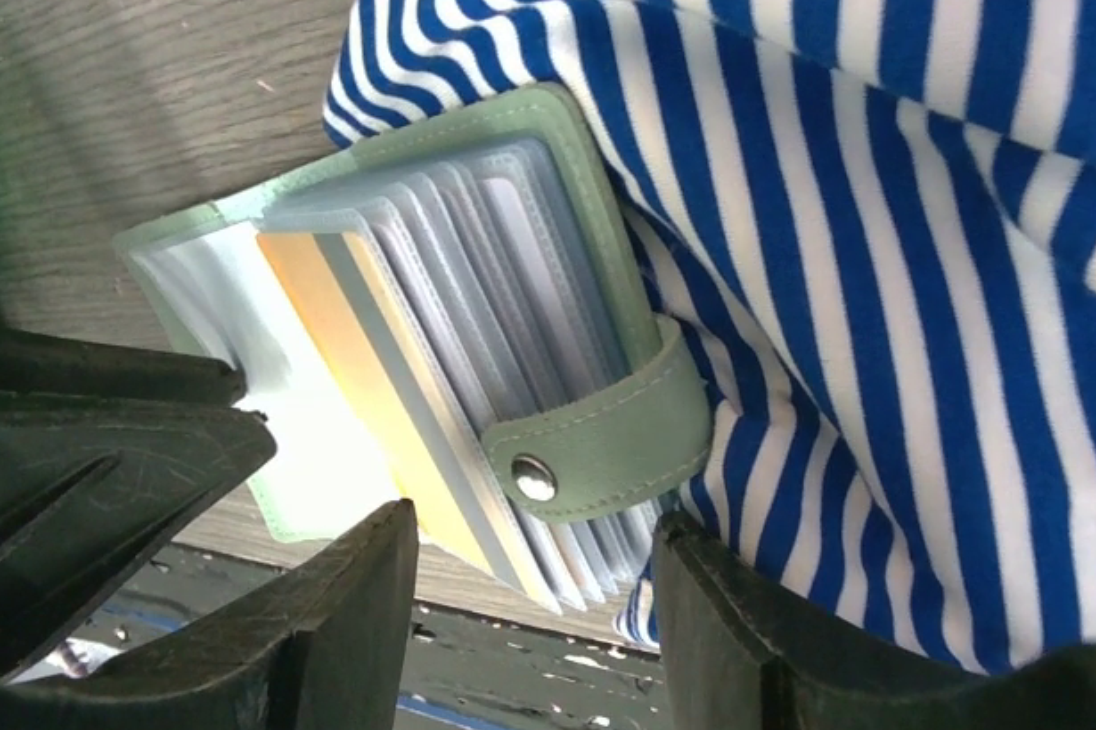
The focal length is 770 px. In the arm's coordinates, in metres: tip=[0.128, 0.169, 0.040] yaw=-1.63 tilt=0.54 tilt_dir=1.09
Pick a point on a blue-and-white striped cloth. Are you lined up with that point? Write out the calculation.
Blue-and-white striped cloth: at (963, 186)
Where the gripper would land: (531, 521)
Offset right in the picture ≈ 0.054 m
Offset up in the picture ≈ 0.069 m
Picture right, in the arm's axes = (cos(yaw), sin(yaw)) = (cos(-1.63), sin(-1.63)) = (-0.059, -0.998)
Picture up, in the arm's axes = (-sin(yaw), cos(yaw)) = (0.998, -0.059)
Move = offset right × picture right + offset up × picture up = 0.054 × (-0.059, -0.998) + 0.069 × (0.998, -0.059) = (0.066, -0.058) m
Target = tip + move = (0.128, 0.169) + (0.066, -0.058) = (0.194, 0.111) m
Distance to move = √(0.066² + (-0.058)²) = 0.088 m
Lined up (within 0.02 m)? 0.088 ≥ 0.02, so no
